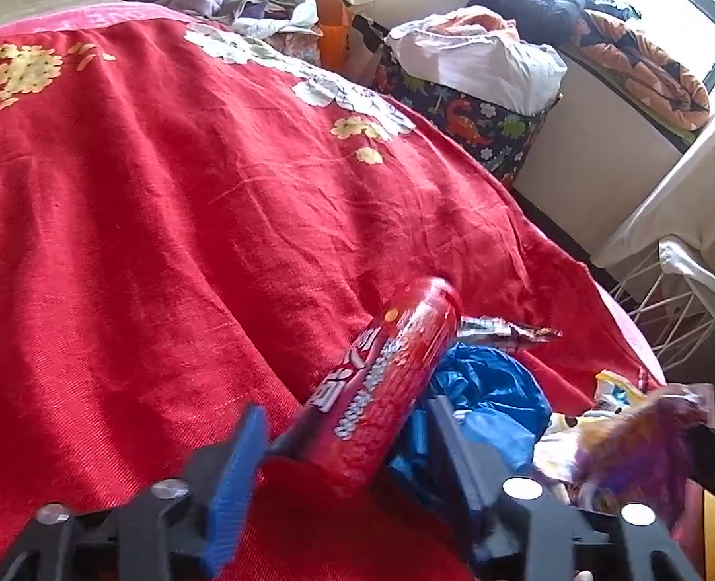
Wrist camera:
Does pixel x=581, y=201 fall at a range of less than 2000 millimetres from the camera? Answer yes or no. yes
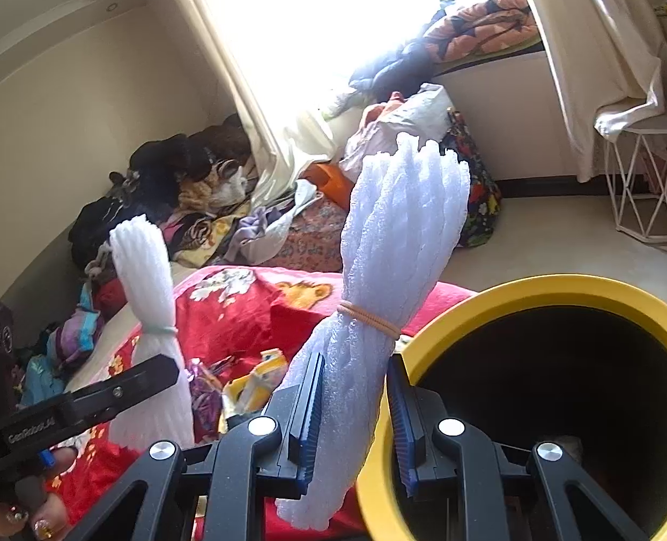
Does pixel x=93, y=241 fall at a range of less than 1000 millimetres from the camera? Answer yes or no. no
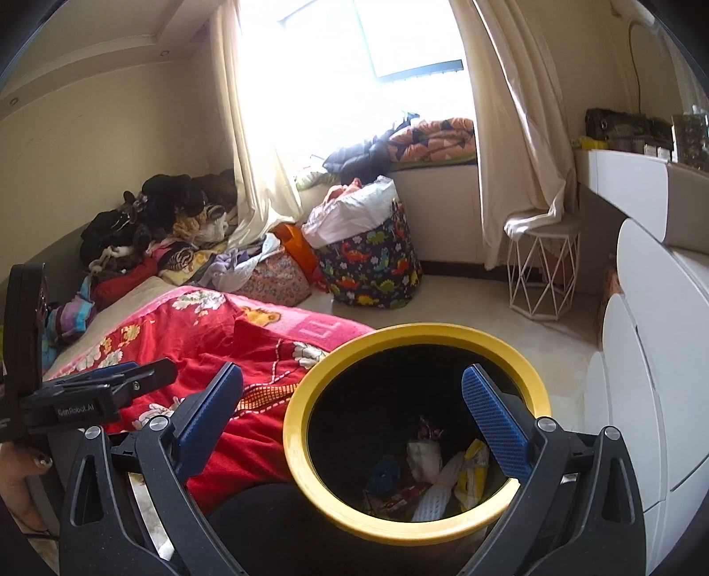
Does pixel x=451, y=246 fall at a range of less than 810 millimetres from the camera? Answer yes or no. no
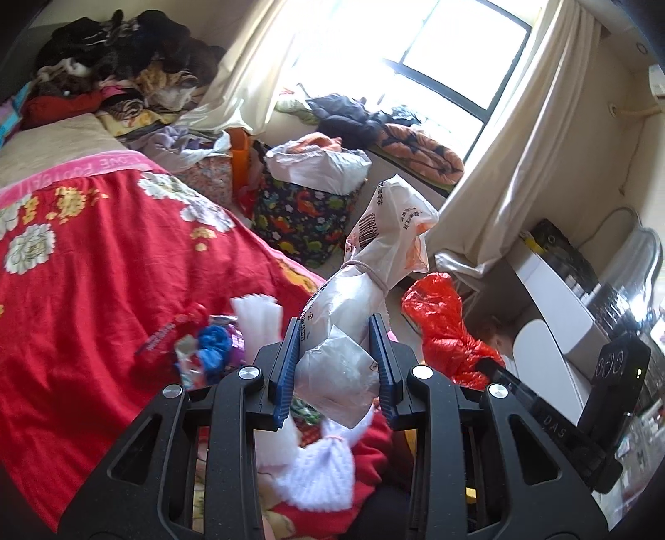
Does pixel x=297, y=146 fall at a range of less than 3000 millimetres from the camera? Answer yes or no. yes
